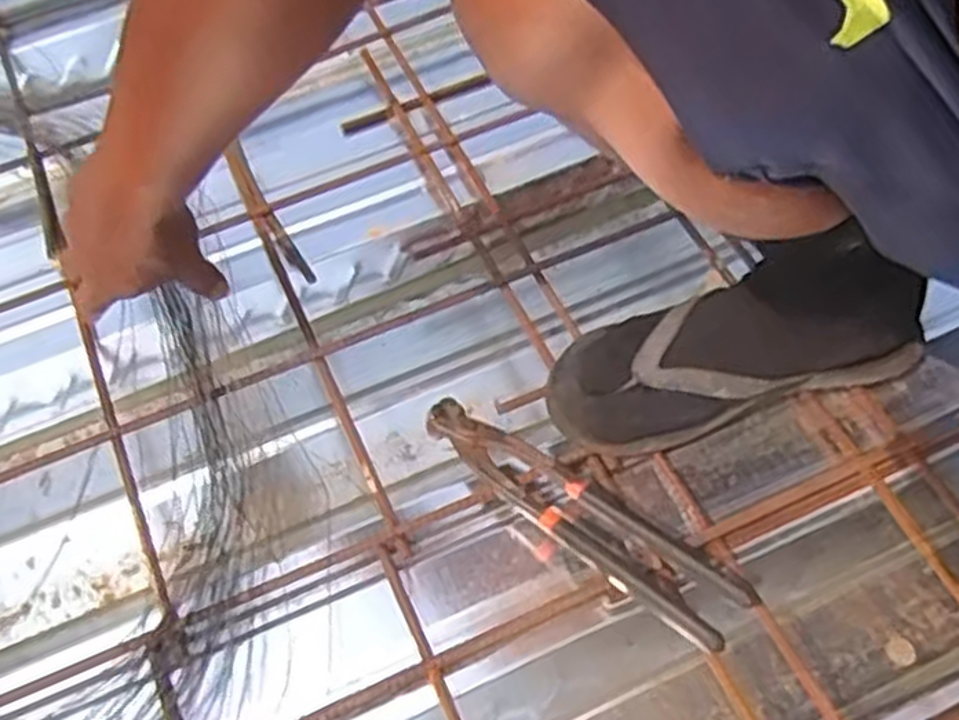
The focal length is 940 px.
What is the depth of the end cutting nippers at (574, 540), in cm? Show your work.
Edge pixels: (444, 398), (753, 605)
True size ≈ 22.8 cm
Apparent size = √((753 − 444)² + (605 − 398)²) = 372 px
Depth = focal length × true size ÷ apparent size = 940 × 22.8 ÷ 372 = 57.6 cm
